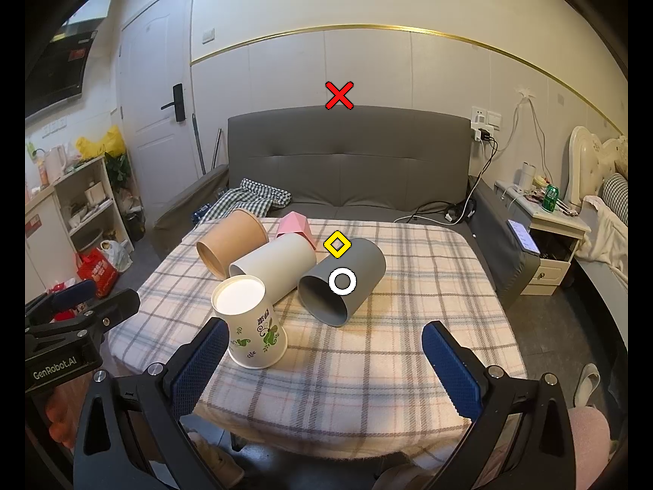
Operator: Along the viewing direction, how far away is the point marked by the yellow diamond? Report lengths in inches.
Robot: It's about 16.0 inches away.
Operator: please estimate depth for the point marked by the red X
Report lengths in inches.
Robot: Maybe 34.8 inches.
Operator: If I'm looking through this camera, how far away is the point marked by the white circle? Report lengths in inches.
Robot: The camera is 9.3 inches from the point marked by the white circle.
